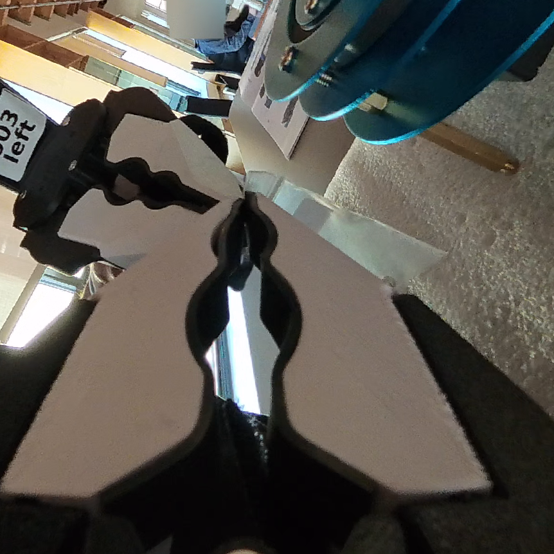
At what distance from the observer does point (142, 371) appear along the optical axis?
0.262 feet

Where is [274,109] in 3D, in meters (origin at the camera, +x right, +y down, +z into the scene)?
(-0.004, -0.154, 0.467)

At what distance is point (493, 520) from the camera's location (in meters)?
0.064

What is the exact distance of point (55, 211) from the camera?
0.750 ft

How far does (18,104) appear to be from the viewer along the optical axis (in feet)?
0.796

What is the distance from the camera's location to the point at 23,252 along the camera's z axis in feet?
8.692

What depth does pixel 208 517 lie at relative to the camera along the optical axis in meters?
0.226

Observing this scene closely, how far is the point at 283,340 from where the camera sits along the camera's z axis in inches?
4.19

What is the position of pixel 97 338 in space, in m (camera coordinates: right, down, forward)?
(-0.030, 0.010, 0.085)

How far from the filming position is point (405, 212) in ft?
0.648

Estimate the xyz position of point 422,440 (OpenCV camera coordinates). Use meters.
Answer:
(0.019, 0.022, 0.072)

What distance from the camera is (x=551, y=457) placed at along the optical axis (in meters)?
0.071
